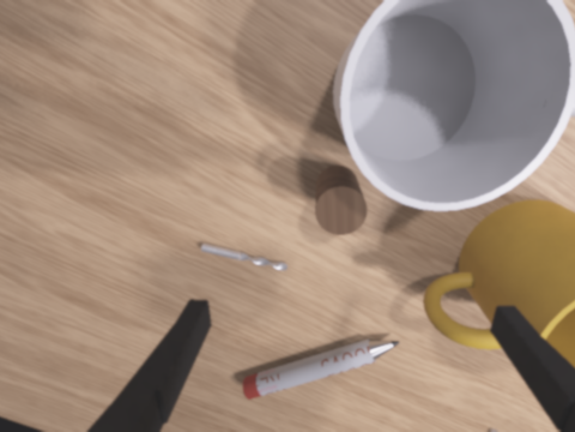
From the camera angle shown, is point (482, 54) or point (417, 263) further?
point (417, 263)

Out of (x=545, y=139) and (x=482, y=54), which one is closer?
(x=545, y=139)

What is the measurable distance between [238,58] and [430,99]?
0.356 ft

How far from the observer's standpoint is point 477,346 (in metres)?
0.151

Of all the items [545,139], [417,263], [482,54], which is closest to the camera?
[545,139]

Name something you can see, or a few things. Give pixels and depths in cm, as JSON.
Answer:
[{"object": "cylinder", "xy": [339, 201], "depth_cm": 16.1}, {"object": "marker", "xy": [315, 367], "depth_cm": 24.5}, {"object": "mug", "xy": [460, 96], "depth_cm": 17.3}]

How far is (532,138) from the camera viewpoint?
4.64 inches

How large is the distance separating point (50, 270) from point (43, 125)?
10.3 centimetres

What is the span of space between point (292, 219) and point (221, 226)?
0.159ft

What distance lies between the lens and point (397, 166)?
17.6 centimetres

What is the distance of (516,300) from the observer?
15.1 centimetres

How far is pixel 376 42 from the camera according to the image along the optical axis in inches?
6.60

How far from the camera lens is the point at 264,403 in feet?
0.938

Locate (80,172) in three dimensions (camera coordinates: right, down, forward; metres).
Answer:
(-0.127, -0.027, 0.218)

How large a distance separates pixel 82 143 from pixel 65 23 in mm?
63

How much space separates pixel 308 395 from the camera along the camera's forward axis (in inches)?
10.94

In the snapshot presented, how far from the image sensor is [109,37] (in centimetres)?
18.6

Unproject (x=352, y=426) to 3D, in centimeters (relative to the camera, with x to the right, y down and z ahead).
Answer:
(6.0, 18.9, 28.9)
